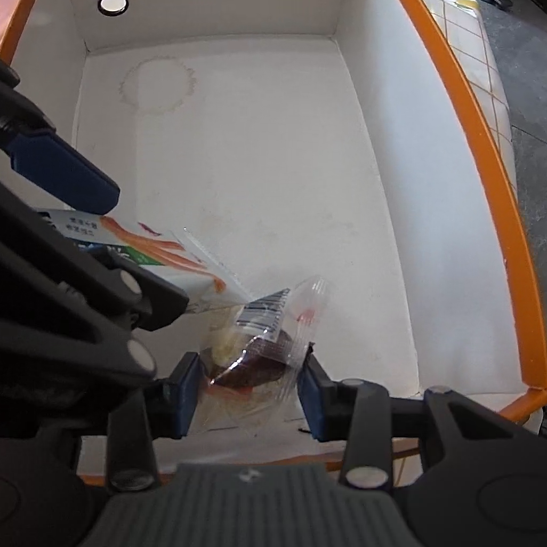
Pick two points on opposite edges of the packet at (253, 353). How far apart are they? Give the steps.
Real size: about 3.2 cm
Edges: (208, 337), (299, 370)
Size in the image = sqrt((299 - 208)^2 + (370 - 337)^2) = 97 px
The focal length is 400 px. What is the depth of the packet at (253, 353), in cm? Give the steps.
Distance from the camera = focal length * real size / size in the image = 400 * 3.2 / 97 = 13.2 cm
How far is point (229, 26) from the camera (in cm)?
27.5
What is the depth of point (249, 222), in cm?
24.4
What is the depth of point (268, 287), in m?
0.234
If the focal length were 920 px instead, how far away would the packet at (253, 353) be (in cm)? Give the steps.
Distance from the camera = focal length * real size / size in the image = 920 * 3.2 / 97 = 30.4 cm
